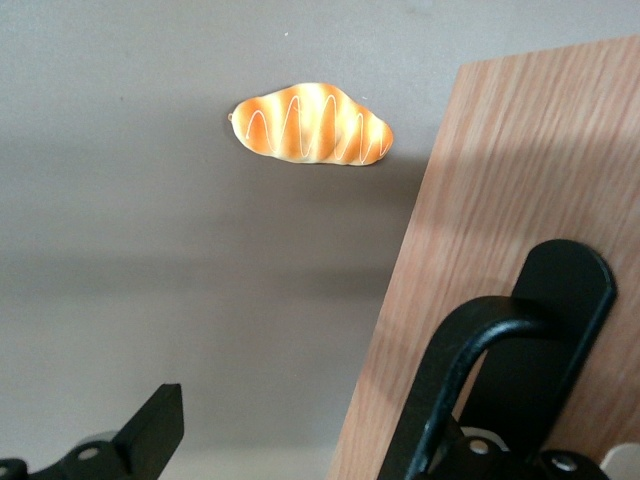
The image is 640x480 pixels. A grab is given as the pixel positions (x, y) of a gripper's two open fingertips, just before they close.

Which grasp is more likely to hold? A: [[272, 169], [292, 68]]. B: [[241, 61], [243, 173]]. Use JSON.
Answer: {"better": "A", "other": "off_balance"}

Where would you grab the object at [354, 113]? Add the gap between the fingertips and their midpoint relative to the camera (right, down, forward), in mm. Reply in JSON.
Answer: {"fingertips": [[310, 173], [318, 69]], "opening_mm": 84, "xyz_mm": [-7, -102, 325]}

